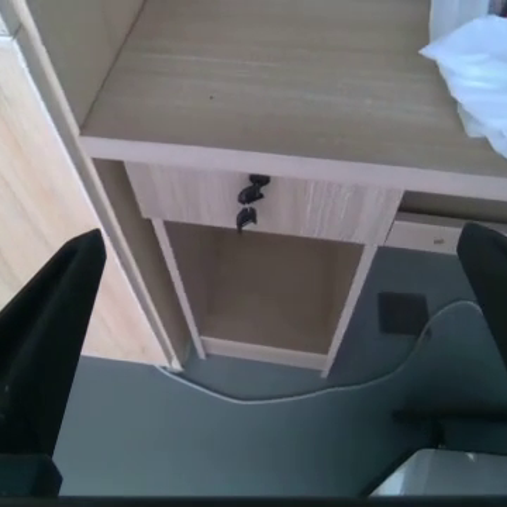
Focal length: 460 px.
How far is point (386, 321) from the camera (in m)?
1.043
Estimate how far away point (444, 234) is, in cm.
49.0
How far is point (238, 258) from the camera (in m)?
1.009
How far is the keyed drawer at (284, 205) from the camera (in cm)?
49.3
